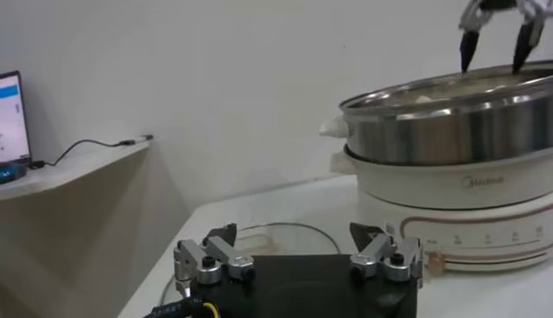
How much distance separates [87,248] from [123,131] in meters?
0.399

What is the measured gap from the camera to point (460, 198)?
31.1 centimetres

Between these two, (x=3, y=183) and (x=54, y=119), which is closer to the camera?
(x=3, y=183)

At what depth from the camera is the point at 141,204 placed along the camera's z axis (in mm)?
826

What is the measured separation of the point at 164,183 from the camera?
808 mm

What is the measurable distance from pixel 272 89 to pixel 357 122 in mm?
393

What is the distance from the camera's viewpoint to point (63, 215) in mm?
843

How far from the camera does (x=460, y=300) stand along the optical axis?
12.39 inches

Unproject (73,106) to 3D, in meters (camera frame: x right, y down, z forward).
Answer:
(-0.556, -0.149, 0.761)

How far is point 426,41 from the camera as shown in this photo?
2.245 ft

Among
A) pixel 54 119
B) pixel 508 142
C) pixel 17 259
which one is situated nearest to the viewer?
pixel 508 142

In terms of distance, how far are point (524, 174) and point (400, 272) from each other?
241 mm

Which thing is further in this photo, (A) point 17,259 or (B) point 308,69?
(A) point 17,259

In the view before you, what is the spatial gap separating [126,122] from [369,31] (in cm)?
67.2

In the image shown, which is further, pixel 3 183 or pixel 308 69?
pixel 308 69

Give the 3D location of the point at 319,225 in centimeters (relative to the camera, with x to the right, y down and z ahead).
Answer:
(7.8, 12.3, 55.3)

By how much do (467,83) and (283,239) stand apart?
0.423 meters

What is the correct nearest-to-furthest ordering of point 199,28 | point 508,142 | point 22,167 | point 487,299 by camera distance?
point 508,142 → point 487,299 → point 22,167 → point 199,28

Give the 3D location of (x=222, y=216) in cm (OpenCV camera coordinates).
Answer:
(-13.8, 13.3, 69.0)

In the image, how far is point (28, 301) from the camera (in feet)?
3.041

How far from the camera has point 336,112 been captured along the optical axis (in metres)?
0.741

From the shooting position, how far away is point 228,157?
2.570 feet

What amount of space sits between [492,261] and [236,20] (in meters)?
0.685
